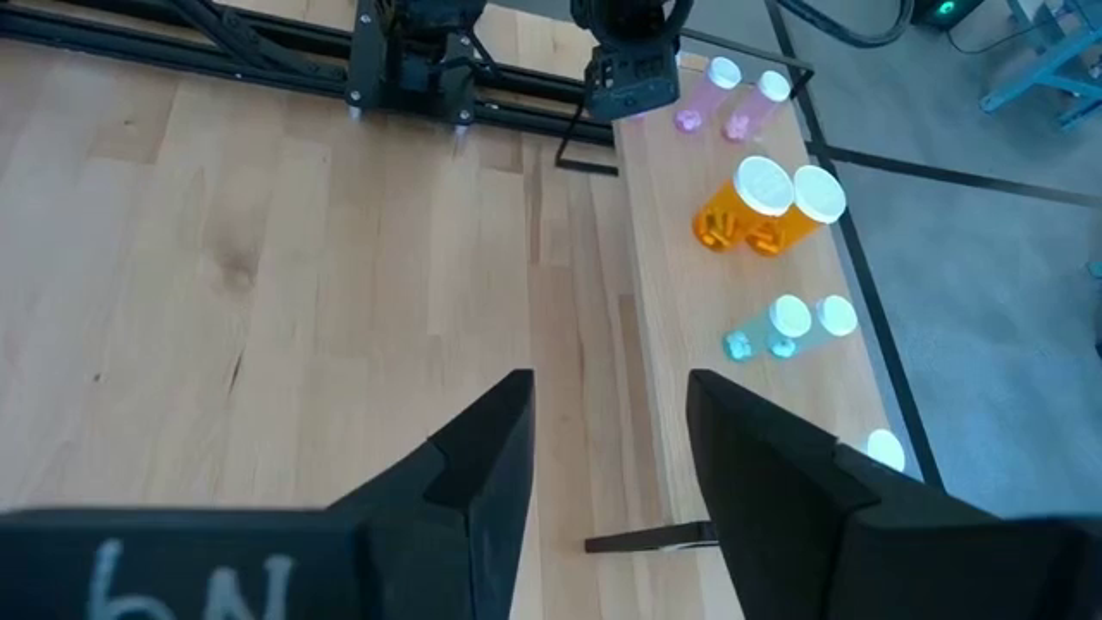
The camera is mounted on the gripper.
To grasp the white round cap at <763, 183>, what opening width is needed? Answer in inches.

1.8

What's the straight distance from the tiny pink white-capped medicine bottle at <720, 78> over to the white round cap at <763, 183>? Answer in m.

0.108

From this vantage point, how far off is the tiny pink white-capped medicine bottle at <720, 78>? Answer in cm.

44.0

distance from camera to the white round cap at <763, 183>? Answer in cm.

39.1

